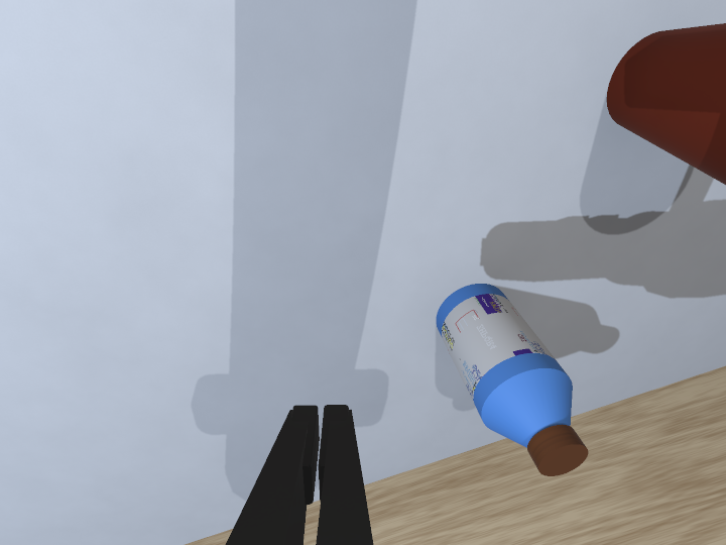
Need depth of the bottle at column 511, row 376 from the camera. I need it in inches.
9.9 inches
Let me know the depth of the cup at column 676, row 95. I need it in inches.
8.2 inches
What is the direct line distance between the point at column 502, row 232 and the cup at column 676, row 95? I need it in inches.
5.1 inches
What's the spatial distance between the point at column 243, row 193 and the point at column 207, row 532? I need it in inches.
16.1 inches
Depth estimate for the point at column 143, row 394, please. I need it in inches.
13.2 inches
